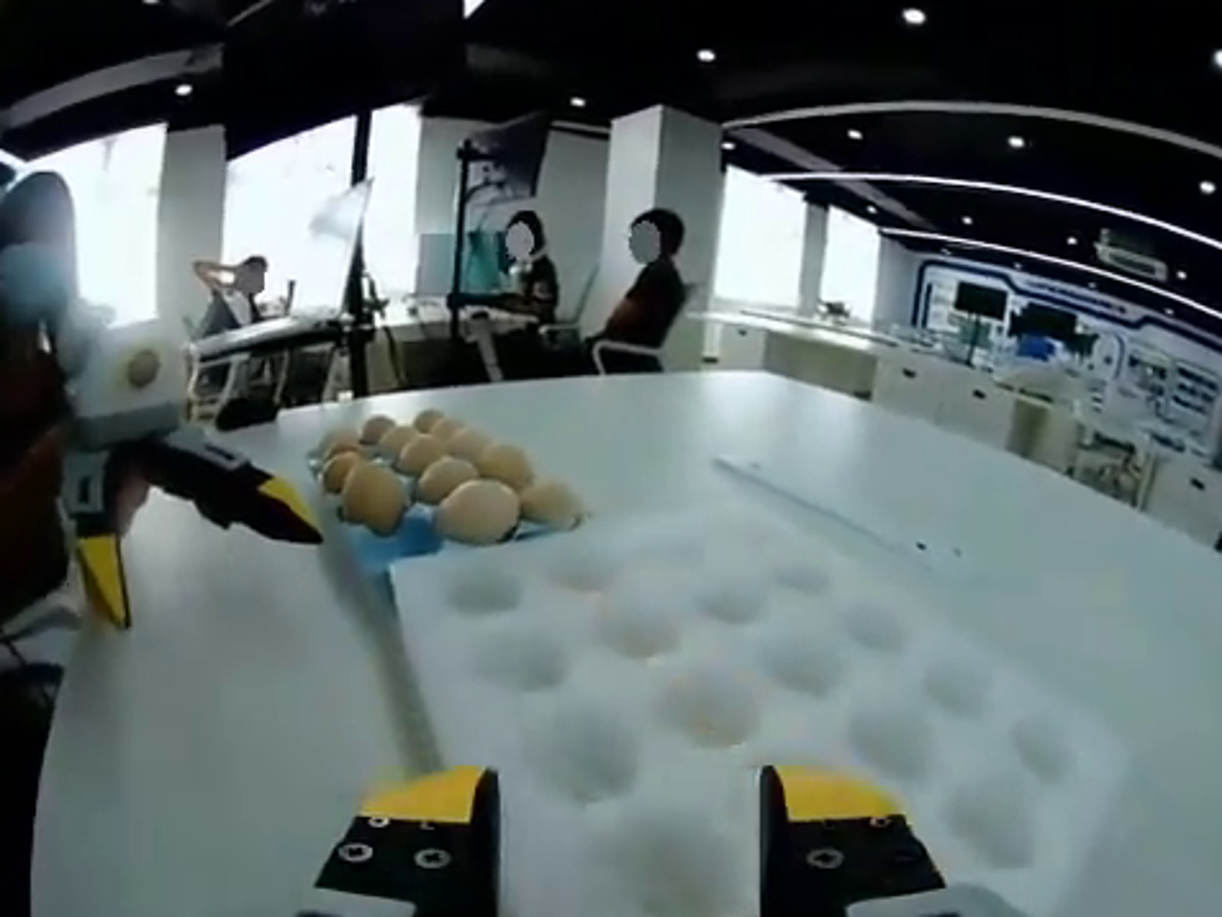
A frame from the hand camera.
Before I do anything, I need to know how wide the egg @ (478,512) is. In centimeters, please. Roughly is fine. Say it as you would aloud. Four centimetres.
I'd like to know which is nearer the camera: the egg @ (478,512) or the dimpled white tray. The dimpled white tray.
